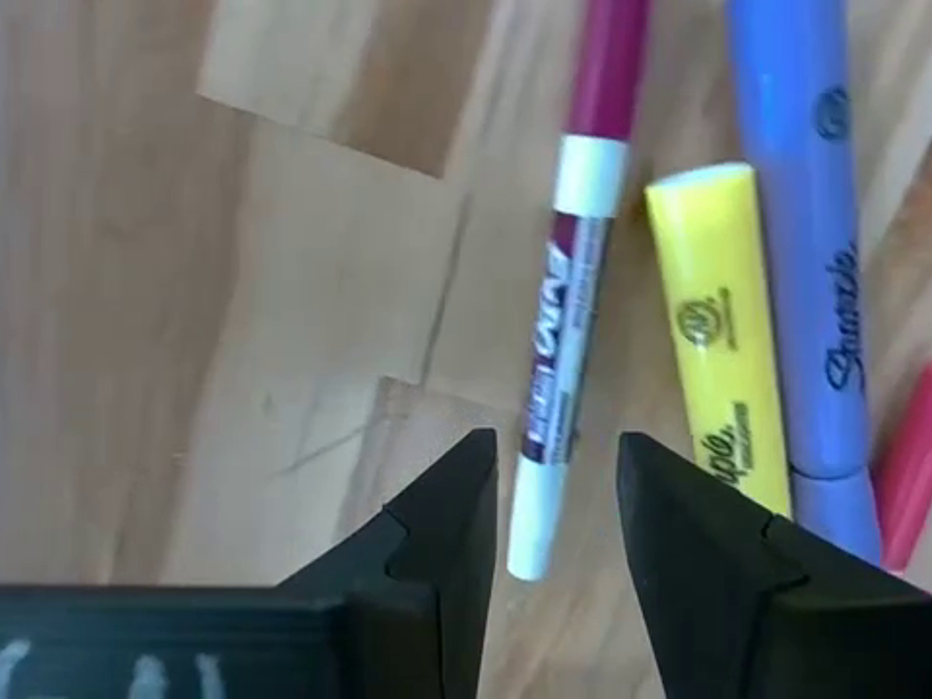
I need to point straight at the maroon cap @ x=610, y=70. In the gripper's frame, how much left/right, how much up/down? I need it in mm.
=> 6 mm right / 64 mm up
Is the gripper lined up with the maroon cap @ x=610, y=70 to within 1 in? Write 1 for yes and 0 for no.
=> 0
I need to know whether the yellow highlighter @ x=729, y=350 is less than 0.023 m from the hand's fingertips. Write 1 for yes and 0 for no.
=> 0
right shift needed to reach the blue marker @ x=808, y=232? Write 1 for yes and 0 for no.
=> 1
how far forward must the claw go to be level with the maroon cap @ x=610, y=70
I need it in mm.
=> 18 mm
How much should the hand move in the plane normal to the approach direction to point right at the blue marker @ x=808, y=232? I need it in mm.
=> 41 mm right / 39 mm up
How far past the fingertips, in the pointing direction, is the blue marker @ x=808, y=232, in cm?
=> 1.3 cm
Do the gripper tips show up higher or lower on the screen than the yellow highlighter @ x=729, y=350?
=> lower
